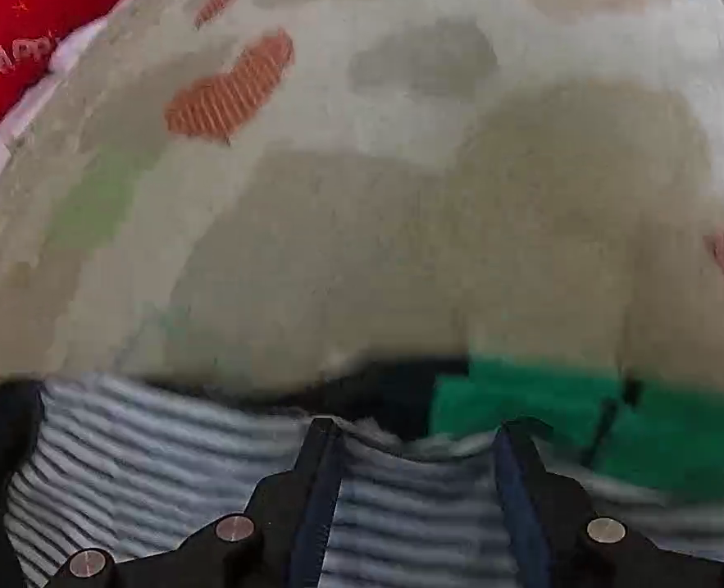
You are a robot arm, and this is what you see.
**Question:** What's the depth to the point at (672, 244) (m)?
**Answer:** 0.121m

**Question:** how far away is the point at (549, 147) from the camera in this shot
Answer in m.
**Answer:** 0.153m

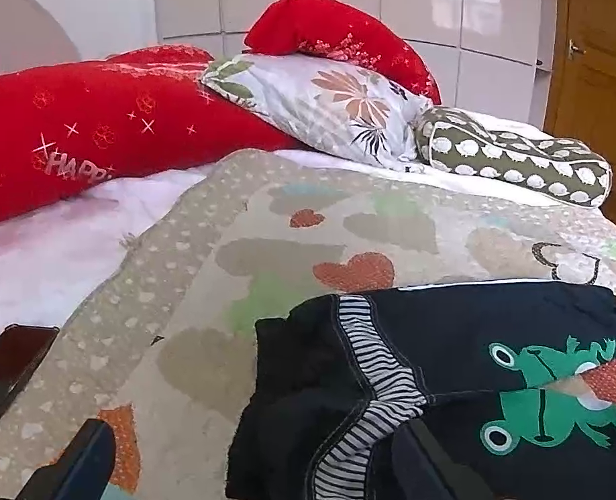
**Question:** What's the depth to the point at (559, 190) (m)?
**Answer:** 0.688m

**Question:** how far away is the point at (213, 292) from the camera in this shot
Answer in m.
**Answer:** 0.411m

